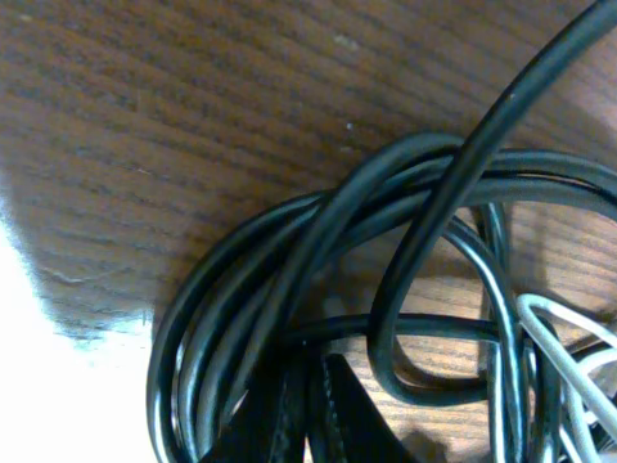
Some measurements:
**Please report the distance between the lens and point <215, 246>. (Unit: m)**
0.076 meters or so.

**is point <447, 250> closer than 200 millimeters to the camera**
yes

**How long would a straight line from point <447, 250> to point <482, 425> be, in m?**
That's roughly 0.071 meters.

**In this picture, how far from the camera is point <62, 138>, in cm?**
Around 6.1 centimeters.

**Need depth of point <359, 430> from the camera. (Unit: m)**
The camera is 0.062 meters from point <359, 430>.

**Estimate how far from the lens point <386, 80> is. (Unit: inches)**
Point <386, 80> sits about 2.8 inches away.

